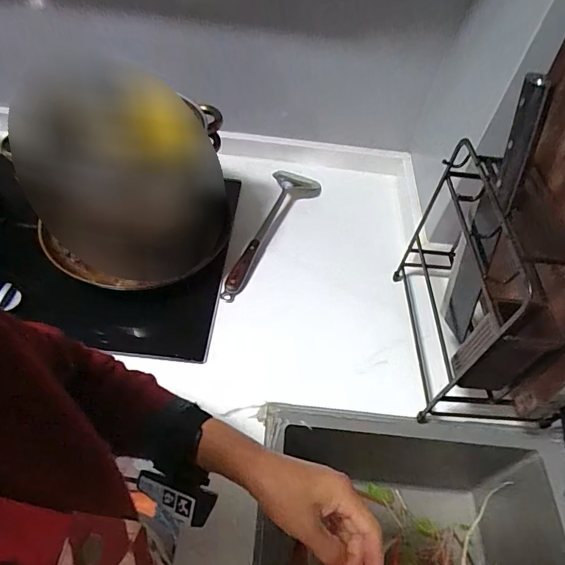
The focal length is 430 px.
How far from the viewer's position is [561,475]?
58.0cm

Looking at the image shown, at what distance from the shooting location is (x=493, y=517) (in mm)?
756

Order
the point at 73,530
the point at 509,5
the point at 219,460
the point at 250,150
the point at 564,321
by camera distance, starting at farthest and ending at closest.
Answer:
the point at 250,150 > the point at 509,5 > the point at 564,321 > the point at 219,460 > the point at 73,530

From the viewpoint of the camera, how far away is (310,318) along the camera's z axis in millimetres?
731

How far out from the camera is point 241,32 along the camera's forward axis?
0.681 metres

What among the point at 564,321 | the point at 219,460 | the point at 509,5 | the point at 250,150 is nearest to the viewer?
the point at 219,460

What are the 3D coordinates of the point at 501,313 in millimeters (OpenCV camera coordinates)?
(231, 33, 451)

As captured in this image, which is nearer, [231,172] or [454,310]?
[454,310]

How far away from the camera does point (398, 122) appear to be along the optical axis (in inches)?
39.39

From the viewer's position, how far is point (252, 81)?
33.69 inches

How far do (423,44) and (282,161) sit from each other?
13.68 inches

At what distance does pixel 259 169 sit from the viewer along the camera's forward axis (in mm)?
966

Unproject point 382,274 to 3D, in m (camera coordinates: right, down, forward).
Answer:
(0.183, -0.015, 0.780)

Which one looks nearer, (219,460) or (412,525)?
(219,460)

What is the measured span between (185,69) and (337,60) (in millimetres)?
320

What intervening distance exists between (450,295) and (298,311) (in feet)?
0.849

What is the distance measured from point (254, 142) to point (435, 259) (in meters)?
0.466

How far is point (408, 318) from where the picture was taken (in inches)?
28.98

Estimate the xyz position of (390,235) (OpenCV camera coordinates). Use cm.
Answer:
(21.2, -9.3, 84.1)

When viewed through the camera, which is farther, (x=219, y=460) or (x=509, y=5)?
(x=509, y=5)

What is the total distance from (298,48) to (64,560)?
75.4 centimetres

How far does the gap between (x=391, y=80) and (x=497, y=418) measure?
2.195ft

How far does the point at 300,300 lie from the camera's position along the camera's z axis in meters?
0.750
